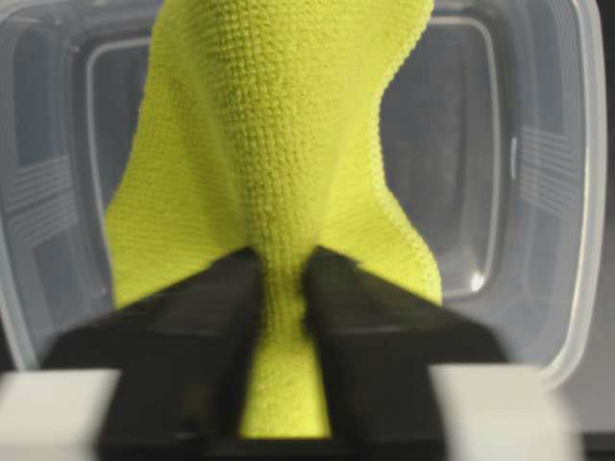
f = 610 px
Where along the depth axis is the point at (596, 383), counting from the camera (millimetres)? Use a full sentence. As far as I can tell, the point at (596, 383) is 290 mm from the camera.
How far would I have to move to get from the point at (33, 320) to the point at (549, 114) in a straight line (millimetres)? Use a full sentence. distance from the point at (33, 320) to the point at (549, 114) is roughly 225 mm
What depth does the camera see the point at (92, 152) at (millimetres)? Use a full sentence. Seen from the camera, the point at (92, 152) lies at a depth of 260 mm.
How far is the point at (596, 383) away from the point at (414, 145) (millimetres)? Use a full sentence. Taking depth into account, the point at (596, 383) and the point at (414, 145) are 147 mm apart.
Tell me the distance between the camera and the point at (463, 287). In millimetres, please. Use a full sentence. The point at (463, 287) lies at roughly 273 mm from the camera.
